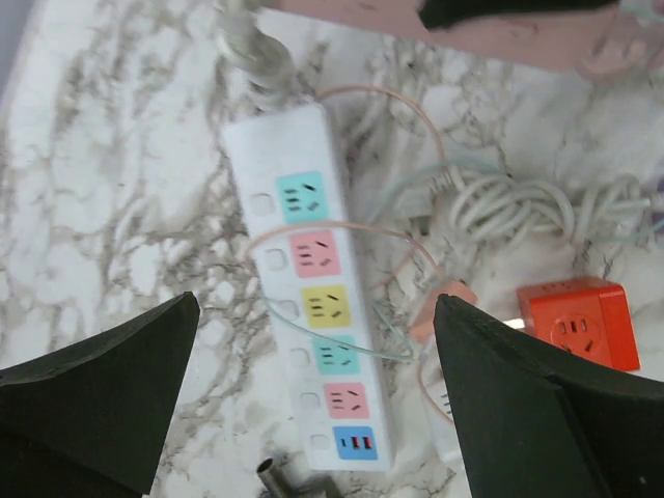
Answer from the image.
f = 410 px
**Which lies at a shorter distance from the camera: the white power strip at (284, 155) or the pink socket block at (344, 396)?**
The white power strip.

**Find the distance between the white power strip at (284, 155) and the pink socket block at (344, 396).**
Around 8in.

